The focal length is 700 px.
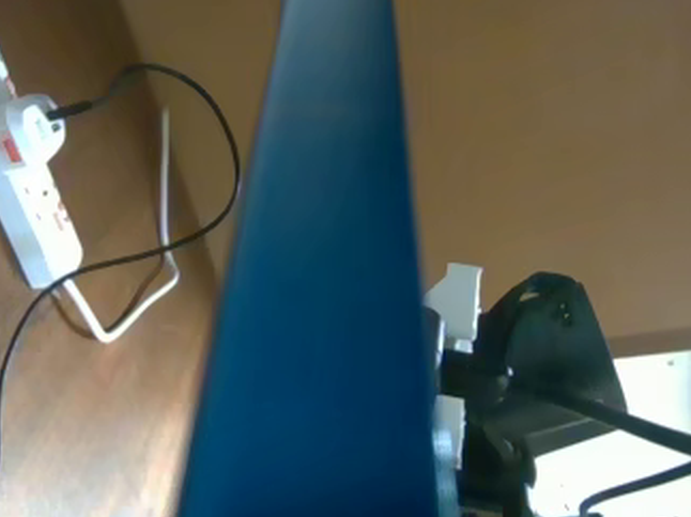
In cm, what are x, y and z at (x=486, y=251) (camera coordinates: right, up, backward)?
(19.3, 1.0, -95.1)

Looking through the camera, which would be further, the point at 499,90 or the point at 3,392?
the point at 499,90

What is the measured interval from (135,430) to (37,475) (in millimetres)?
166

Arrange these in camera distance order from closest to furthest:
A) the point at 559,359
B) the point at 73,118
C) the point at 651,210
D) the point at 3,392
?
the point at 559,359
the point at 3,392
the point at 73,118
the point at 651,210

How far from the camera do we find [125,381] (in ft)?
2.271

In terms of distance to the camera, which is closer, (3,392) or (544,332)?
(544,332)

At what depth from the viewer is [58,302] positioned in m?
0.602

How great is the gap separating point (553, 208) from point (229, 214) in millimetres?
441

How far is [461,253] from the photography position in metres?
0.955

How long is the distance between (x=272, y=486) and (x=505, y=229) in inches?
35.71

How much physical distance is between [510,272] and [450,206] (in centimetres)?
13.0

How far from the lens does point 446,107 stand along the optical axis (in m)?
0.866

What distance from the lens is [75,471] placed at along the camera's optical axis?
578 millimetres

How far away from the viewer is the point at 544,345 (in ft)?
0.935

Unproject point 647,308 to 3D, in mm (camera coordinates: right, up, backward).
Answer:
(422, -70, -969)

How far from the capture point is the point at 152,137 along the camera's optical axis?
2.876 ft

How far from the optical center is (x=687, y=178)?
2.877 feet

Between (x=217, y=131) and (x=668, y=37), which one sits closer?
(x=668, y=37)

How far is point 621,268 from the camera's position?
3.097 feet

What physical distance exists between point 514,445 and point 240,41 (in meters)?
0.701

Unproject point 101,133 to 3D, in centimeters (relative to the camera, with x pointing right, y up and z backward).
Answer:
(-25.9, 13.3, -73.8)

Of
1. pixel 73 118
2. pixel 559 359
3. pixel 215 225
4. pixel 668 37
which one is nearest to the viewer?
pixel 559 359

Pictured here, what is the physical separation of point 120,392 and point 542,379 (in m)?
0.501
